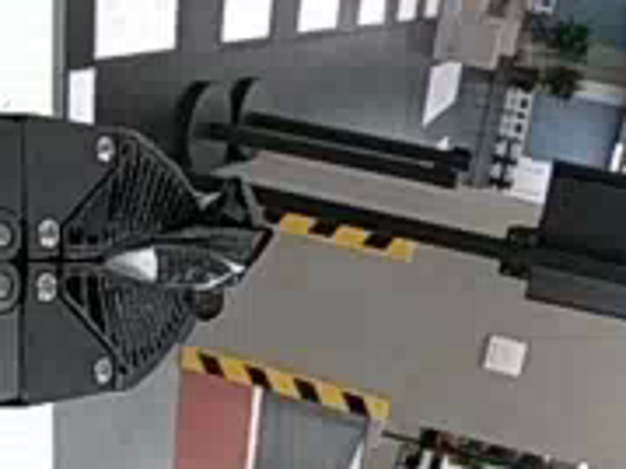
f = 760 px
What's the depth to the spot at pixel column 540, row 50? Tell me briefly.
It's about 1062 centimeters away.
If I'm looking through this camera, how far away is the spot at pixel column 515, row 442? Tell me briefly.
Depth: 250 centimeters.
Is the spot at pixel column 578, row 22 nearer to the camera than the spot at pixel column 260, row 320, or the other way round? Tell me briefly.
The spot at pixel column 260, row 320 is nearer the lens.
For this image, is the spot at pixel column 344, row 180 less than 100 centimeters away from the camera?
No
